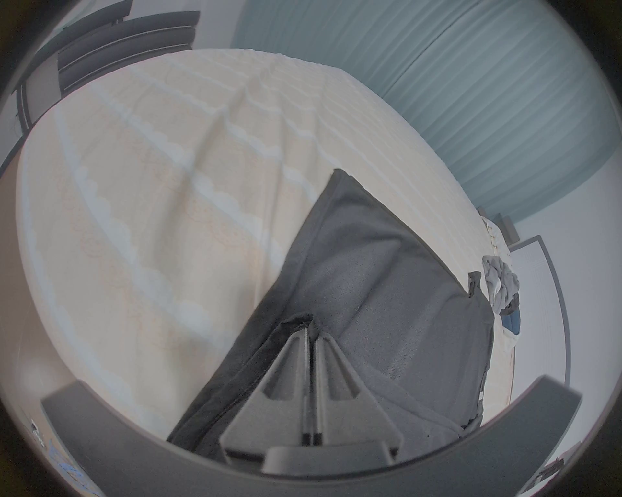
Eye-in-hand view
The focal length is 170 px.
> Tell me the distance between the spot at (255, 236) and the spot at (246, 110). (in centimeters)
Estimated: 18.0 centimeters.
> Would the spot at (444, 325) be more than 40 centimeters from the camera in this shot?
No
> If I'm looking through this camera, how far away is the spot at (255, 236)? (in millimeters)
Its depth is about 122 millimeters.
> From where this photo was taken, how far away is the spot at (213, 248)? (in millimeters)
Approximately 105 millimeters.
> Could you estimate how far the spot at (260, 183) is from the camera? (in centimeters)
About 14.0 centimeters.
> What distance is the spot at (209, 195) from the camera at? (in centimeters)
Depth: 11.5 centimeters.
